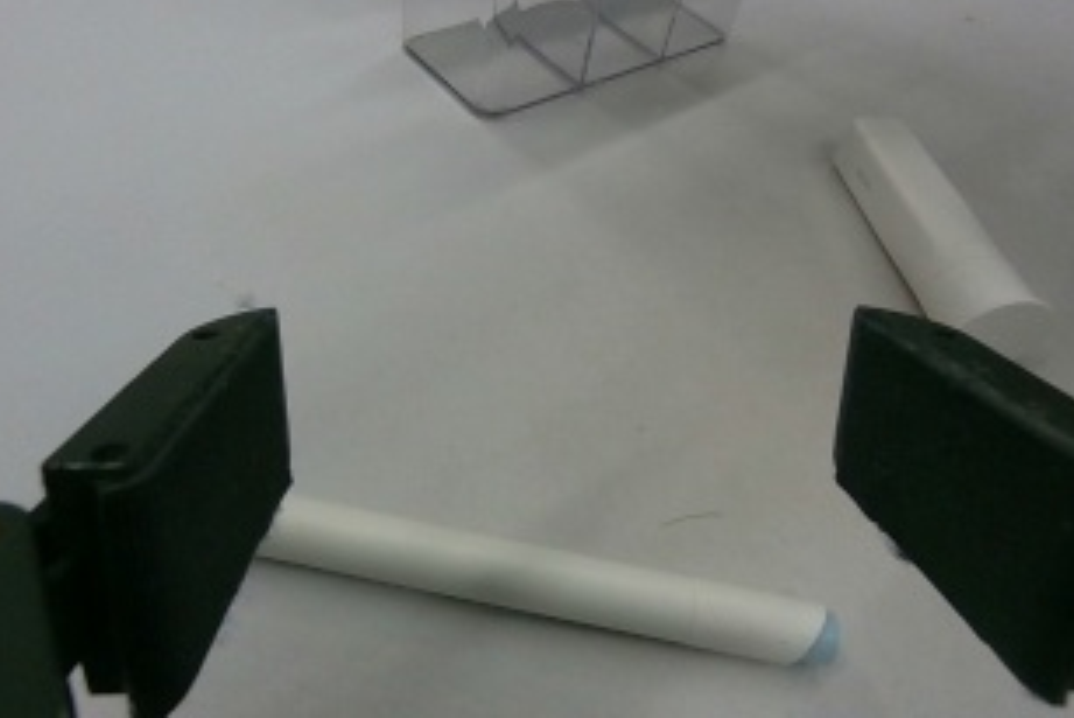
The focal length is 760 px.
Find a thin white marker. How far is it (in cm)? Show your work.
Location: (550, 590)
Endpoints: (542, 614), (554, 553)
Size in the image = √((554 − 542)² + (614 − 553)²) = 62 px
Physical size ≈ 1.2 cm
Distance from the camera = focal length × physical size / size in the image = 760 × 1.2 / 62 = 14.7 cm
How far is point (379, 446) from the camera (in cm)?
17.3
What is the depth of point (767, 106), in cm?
28.8
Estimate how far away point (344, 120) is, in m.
0.25
